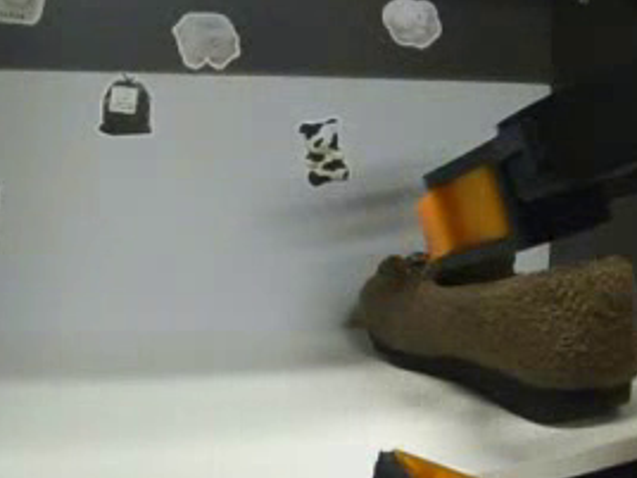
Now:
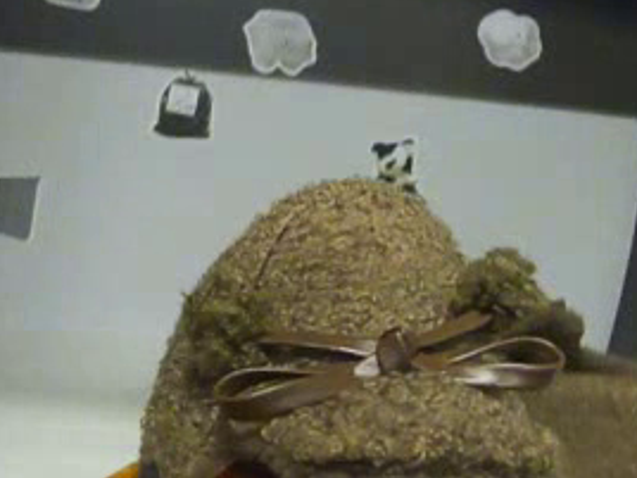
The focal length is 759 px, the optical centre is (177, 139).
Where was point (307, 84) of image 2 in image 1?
[234, 77]
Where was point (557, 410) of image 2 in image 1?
[502, 308]
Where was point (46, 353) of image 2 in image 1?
[19, 341]
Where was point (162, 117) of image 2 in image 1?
[106, 117]
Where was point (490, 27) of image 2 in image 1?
[393, 12]
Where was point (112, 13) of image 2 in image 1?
[53, 26]
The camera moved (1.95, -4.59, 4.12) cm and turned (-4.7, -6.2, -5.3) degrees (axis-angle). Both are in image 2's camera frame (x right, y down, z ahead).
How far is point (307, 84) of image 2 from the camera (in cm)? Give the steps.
Match in image 1: (234, 77)
Lens distortion: too large to triangulate
Depth ≈ 46.3 cm
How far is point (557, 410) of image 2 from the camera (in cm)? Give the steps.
Match in image 1: (502, 308)
Lens distortion: too large to triangulate
Depth ≈ 26.4 cm
